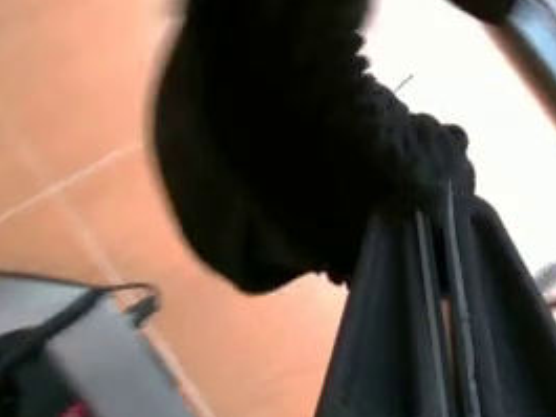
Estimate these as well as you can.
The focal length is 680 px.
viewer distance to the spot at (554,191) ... 135.7 centimetres
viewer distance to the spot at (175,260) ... 124.6 centimetres
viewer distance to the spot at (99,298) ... 96.0 centimetres
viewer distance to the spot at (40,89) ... 130.1 centimetres
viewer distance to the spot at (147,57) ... 134.4 centimetres
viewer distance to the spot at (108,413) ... 92.6 centimetres
